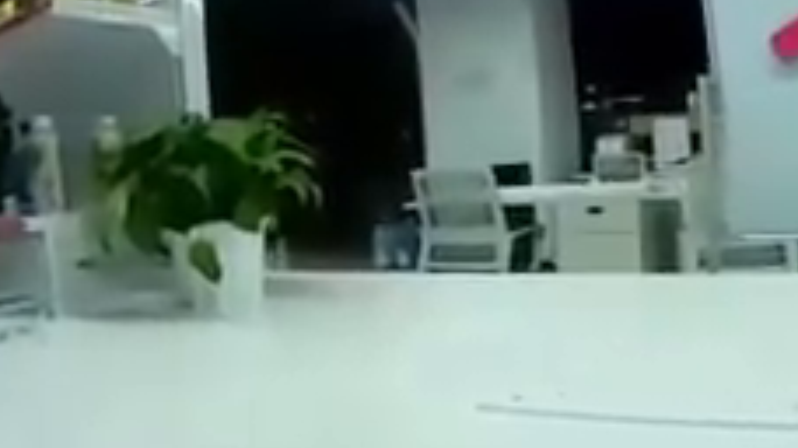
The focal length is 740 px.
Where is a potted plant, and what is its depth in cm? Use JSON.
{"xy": [201, 187], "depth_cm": 101.3}
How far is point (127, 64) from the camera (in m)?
1.422
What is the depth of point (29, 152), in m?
1.252
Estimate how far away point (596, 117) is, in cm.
616.7
